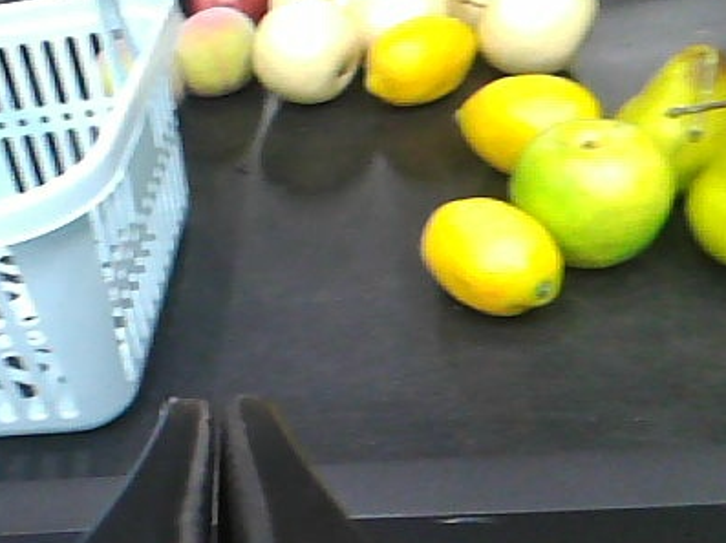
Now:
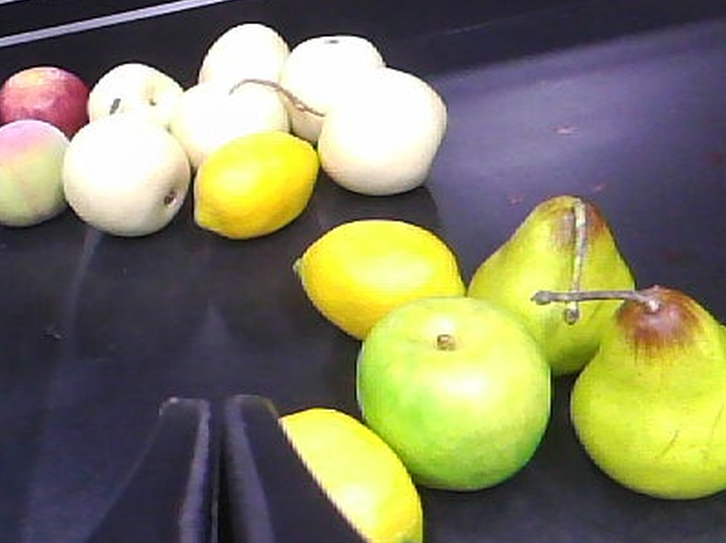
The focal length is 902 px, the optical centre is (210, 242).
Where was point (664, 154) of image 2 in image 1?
out of view
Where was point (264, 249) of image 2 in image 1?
[423, 114]
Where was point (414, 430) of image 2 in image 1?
[559, 206]
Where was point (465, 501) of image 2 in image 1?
[591, 277]
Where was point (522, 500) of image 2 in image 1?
[640, 277]
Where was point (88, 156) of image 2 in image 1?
[279, 29]
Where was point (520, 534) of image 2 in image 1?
[637, 297]
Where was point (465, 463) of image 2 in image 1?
[598, 234]
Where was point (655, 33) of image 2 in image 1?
out of view
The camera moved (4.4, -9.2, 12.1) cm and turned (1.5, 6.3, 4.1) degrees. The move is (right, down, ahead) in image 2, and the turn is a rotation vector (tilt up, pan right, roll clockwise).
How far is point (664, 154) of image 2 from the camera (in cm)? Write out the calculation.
In image 1: out of view, so can't triangulate
Depth by eye ≈ 57.4 cm
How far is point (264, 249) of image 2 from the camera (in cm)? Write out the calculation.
In image 1: (423, 114)
Lens distortion: small
Without the rotation = (423, 114) rotated by (-1.5, -6.3, -4.1) degrees = (311, 129)
Disparity in y = 129 − 249 = -120 px
Pixels from centre = 129 − 242 = -113 px
Depth = (focal length × move down − pixels from centre × move ahead) ÷ disparity = (902 × (-9.2) − (-113) × 12.1) ÷ (-120) = (-8298.4 − (-1367.3)) ÷ (-120) = -6931.1 ÷ (-120) = 57.8 cm
